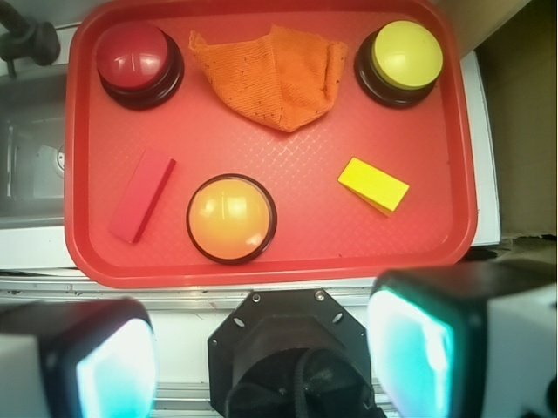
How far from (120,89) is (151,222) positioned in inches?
5.28

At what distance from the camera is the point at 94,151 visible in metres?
0.293

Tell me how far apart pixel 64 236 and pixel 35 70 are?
193mm

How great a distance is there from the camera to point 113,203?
0.291 meters

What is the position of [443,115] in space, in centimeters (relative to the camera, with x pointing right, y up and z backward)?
(19.3, 10.6, -30.0)

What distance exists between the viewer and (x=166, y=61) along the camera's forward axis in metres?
0.266

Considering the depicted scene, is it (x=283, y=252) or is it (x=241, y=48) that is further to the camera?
(x=283, y=252)

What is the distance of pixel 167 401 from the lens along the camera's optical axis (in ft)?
0.922

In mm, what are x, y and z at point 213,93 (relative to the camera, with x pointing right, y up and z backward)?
(-54, 125, -296)

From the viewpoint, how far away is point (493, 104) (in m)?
0.307

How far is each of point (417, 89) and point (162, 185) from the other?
26.8 centimetres

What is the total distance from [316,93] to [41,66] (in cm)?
30.7

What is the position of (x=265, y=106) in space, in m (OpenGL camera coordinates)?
(0.000, 0.101, -0.270)

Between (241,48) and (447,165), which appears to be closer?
(241,48)

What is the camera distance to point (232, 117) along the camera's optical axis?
0.296 metres

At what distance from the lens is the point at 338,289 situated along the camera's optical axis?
0.293 metres

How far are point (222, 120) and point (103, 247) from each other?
0.589ft

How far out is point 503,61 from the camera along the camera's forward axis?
0.947 ft

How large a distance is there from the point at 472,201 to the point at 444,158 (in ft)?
0.176

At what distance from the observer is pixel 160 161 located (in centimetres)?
28.2
